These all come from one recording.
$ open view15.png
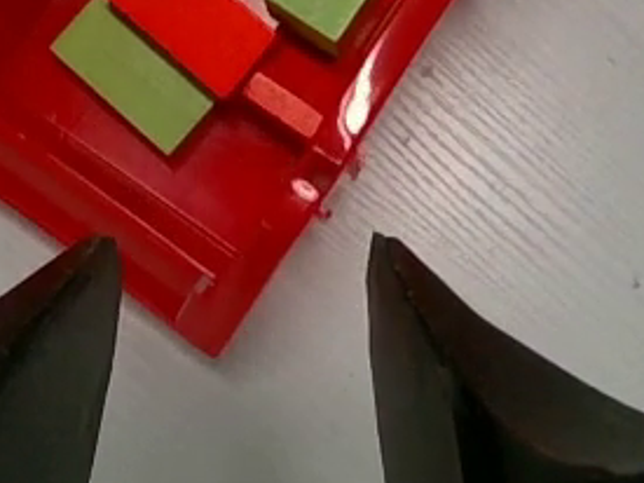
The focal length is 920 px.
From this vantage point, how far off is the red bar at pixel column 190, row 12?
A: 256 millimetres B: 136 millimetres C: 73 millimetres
A
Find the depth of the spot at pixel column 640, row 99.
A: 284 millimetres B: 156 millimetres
A
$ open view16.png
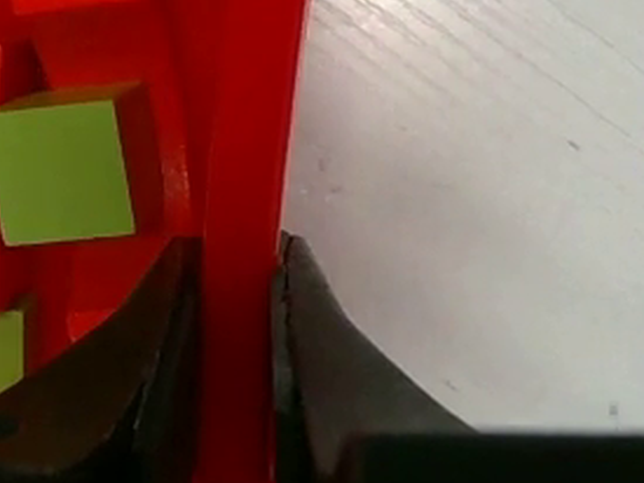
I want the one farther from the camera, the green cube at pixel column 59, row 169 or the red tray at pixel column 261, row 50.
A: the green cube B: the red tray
A
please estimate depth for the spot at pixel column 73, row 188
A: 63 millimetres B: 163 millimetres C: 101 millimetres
B
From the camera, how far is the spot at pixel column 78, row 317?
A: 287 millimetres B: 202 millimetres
B
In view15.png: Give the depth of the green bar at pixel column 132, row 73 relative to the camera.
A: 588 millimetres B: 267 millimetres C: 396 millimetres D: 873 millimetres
B
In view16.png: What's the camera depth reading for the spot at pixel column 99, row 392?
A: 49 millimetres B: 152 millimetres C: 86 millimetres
C
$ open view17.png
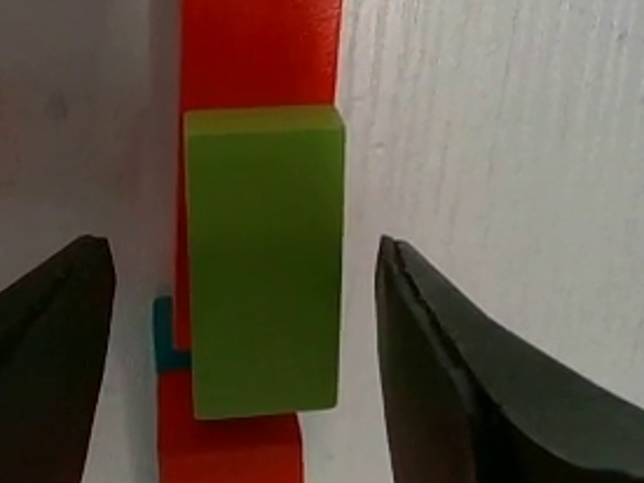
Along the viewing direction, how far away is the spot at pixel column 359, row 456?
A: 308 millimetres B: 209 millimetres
B
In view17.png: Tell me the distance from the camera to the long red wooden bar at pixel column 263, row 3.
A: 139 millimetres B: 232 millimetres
A
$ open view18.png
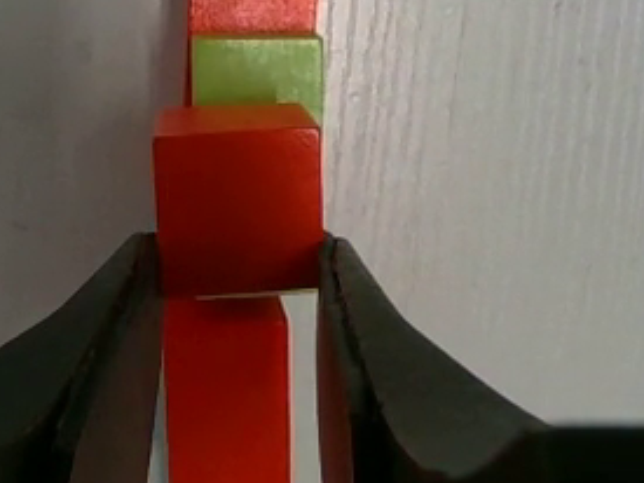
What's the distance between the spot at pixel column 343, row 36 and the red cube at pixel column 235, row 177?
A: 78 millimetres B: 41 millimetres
A
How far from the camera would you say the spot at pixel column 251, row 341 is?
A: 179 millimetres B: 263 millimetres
A
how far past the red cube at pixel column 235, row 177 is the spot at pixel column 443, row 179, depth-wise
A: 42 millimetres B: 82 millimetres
B
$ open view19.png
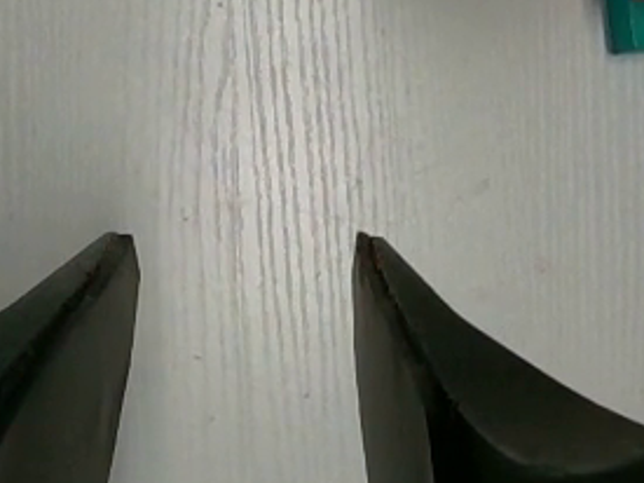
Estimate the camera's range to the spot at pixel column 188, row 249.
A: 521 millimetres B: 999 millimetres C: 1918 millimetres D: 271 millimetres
D
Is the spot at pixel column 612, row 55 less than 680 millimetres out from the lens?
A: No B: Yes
B
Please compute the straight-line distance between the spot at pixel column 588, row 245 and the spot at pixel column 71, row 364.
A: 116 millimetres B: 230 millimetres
B
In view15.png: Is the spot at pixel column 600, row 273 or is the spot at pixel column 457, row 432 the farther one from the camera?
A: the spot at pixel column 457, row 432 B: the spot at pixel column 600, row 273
B
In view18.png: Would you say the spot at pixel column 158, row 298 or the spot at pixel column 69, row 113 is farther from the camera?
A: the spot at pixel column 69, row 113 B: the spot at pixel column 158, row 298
A
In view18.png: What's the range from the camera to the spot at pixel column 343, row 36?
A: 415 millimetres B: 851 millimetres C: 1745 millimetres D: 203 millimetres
D
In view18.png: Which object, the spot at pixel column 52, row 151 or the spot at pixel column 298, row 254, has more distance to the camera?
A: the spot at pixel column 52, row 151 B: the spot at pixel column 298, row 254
A
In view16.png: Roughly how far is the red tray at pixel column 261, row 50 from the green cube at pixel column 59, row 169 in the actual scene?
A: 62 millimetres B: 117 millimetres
A
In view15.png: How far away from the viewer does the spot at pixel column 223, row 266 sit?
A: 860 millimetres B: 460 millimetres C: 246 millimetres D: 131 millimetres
C
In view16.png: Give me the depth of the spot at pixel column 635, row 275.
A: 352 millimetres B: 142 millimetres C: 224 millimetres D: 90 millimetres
C
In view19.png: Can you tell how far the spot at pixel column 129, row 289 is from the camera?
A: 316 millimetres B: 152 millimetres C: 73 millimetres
B
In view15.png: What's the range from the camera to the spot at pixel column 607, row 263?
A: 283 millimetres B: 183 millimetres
A
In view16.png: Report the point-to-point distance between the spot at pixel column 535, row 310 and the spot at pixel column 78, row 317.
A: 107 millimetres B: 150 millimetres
A
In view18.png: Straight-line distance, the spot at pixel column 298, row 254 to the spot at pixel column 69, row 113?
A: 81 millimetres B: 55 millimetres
A
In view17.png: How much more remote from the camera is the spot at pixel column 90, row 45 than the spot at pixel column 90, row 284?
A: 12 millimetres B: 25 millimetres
B
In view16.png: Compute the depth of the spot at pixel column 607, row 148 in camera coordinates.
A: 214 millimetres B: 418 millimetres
A
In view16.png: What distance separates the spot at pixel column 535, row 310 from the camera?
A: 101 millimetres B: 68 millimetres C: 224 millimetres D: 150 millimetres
C
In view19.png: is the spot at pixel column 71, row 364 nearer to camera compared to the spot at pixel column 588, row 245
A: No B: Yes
B
